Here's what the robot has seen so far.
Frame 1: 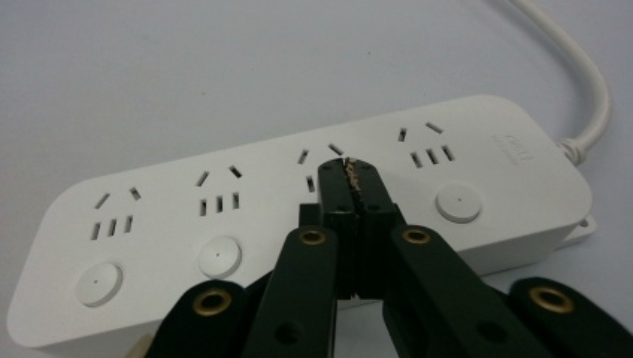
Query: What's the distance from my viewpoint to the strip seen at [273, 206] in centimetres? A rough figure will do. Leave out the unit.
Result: 12
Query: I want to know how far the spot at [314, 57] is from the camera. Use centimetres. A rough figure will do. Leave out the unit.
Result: 23
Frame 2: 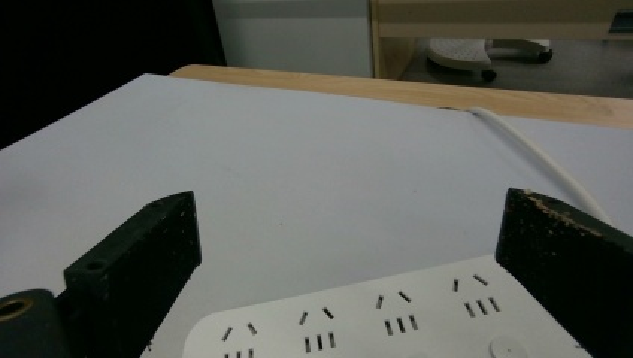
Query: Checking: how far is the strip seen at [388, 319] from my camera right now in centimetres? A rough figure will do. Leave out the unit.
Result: 16
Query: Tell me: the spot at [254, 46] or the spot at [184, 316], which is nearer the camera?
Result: spot at [184, 316]
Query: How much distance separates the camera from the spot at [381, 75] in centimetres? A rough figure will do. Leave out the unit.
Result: 135
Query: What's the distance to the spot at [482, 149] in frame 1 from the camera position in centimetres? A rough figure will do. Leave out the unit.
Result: 13
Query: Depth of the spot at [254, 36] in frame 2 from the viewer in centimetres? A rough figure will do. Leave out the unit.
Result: 138
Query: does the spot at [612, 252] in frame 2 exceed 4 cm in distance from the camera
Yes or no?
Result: Yes
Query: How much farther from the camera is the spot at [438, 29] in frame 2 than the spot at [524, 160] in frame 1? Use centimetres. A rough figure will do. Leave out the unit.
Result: 105
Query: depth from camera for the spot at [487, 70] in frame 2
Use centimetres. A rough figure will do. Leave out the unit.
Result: 141
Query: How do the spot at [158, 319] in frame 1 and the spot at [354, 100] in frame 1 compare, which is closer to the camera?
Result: spot at [158, 319] in frame 1
